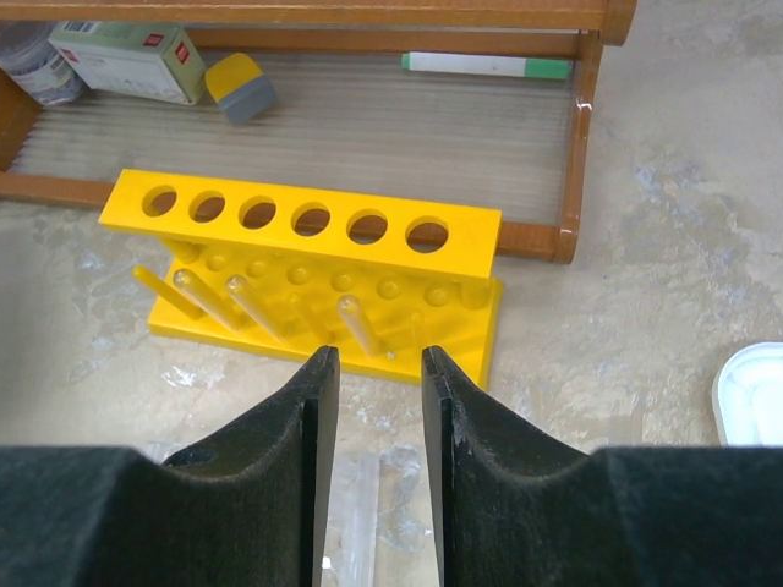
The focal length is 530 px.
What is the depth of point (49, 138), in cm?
45.5
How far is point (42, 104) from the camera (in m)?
0.475
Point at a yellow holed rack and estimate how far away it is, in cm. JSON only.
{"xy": [251, 296], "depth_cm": 28.9}
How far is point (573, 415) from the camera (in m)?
0.308
